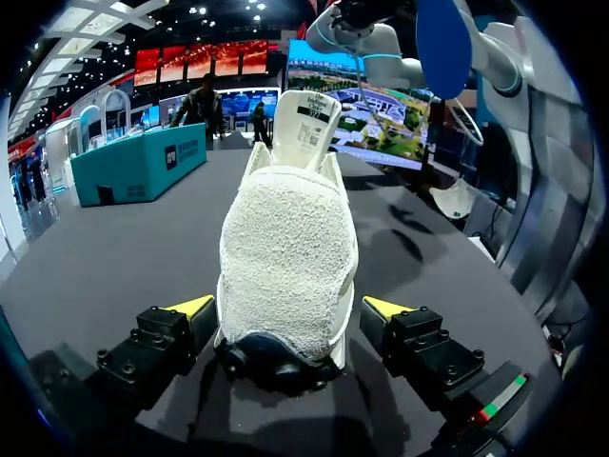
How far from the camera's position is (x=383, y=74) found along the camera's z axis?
1.108 ft

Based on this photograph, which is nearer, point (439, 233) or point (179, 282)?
point (179, 282)

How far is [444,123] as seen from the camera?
337.6cm

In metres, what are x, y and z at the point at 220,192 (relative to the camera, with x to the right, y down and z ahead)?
(-0.155, -0.069, 0.384)

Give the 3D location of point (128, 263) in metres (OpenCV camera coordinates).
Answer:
(-0.209, 0.045, 0.183)

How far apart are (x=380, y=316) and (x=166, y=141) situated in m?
0.49

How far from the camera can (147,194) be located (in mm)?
327

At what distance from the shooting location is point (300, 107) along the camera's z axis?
0.18 m

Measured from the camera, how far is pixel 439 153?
12.404 ft

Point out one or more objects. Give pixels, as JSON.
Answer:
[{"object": "shoe", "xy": [285, 248]}]

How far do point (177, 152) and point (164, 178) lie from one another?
9.2cm

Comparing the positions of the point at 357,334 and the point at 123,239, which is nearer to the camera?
the point at 357,334

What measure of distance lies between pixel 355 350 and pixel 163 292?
18.0cm

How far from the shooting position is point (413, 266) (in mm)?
214

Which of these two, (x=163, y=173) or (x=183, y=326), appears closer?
(x=183, y=326)

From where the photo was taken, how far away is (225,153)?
0.77 metres

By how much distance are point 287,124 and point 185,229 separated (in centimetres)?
20.0

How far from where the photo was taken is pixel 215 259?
0.691 ft
